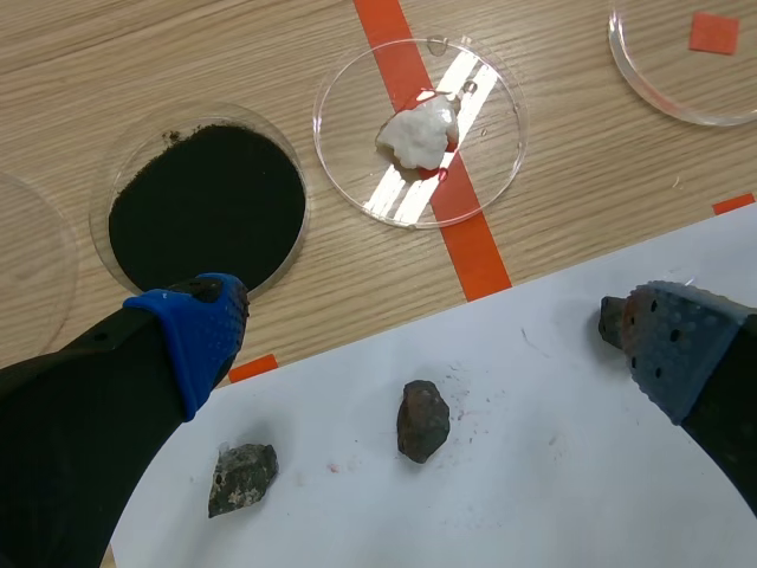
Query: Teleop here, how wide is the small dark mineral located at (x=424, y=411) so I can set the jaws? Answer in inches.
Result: 0.7 in
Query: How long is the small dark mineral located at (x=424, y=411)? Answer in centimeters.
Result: 2.9 cm
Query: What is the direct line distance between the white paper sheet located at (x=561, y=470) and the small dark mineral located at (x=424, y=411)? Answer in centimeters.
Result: 6.4 cm
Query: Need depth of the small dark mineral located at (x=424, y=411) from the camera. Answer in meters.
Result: 0.164 m
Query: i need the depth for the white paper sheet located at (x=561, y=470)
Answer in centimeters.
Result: 18.1 cm
